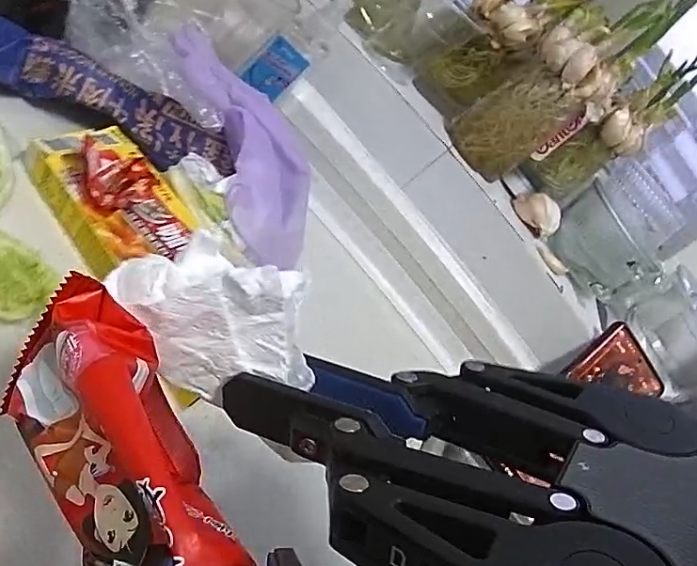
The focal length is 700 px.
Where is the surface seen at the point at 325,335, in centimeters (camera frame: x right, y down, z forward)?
(-1.5, 3.4, 45.0)

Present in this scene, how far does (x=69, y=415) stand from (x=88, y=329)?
0.02 m

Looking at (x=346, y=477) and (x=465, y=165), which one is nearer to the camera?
(x=346, y=477)

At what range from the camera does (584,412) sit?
0.678 feet

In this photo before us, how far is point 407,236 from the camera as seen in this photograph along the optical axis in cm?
53.5

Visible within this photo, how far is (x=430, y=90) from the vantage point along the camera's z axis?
1.799 feet

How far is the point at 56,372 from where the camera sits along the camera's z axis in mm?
157

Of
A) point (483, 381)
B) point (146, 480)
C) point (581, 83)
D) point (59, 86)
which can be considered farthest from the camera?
point (581, 83)

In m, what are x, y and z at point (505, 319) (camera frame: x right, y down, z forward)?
(0.126, 0.026, 0.544)

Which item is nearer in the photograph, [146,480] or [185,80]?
[146,480]

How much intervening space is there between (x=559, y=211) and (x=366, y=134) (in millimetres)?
171

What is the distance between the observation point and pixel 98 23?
1.182 ft

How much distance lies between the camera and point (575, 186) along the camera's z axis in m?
0.56

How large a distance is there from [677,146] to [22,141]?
50.3cm

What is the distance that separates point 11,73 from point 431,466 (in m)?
0.31

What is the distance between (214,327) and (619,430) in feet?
0.41

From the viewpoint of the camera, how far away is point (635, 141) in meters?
0.53

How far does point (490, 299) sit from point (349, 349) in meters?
0.14

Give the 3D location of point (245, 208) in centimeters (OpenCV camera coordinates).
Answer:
(-5.8, -4.3, 39.3)

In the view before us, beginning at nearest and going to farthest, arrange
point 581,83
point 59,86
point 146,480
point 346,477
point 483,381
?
point 146,480
point 346,477
point 483,381
point 59,86
point 581,83

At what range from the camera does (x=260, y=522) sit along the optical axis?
1.053 feet

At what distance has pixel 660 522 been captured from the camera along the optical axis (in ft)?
0.50
